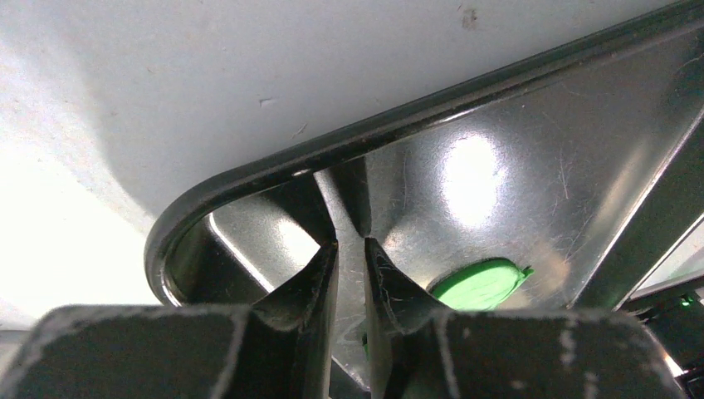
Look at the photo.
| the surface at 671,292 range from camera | 16 in |
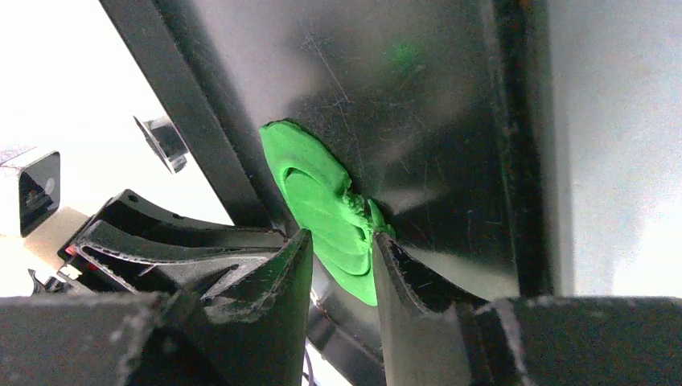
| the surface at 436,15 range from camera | 3 in |
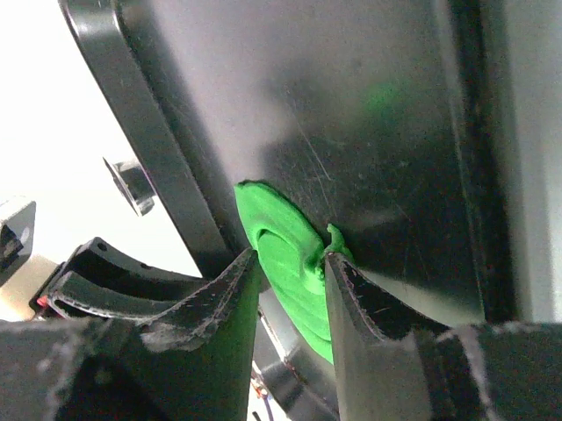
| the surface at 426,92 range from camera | 3 in |
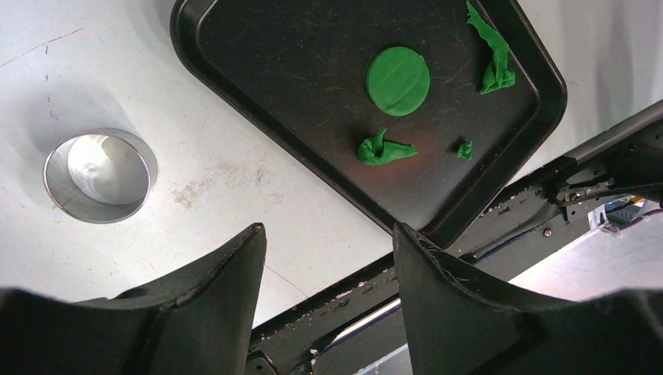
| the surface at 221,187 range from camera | 12 in |
